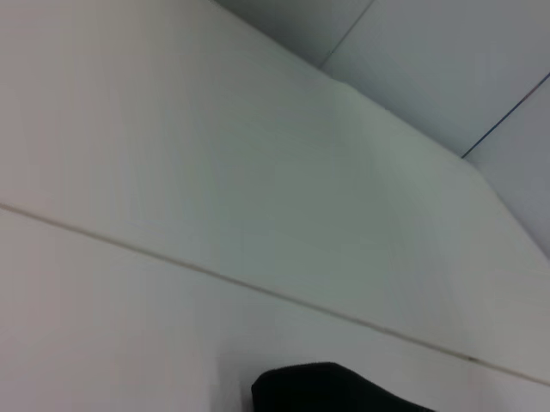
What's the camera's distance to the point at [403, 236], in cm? about 56.2 centimeters
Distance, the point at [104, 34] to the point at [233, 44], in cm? about 24.1 centimeters
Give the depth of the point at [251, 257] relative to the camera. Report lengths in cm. about 35.2 centimeters
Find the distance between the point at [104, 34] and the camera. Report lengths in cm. about 45.5 centimeters
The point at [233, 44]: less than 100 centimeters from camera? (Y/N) Y
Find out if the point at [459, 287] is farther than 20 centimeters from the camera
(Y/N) Y
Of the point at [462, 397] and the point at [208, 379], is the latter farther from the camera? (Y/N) N
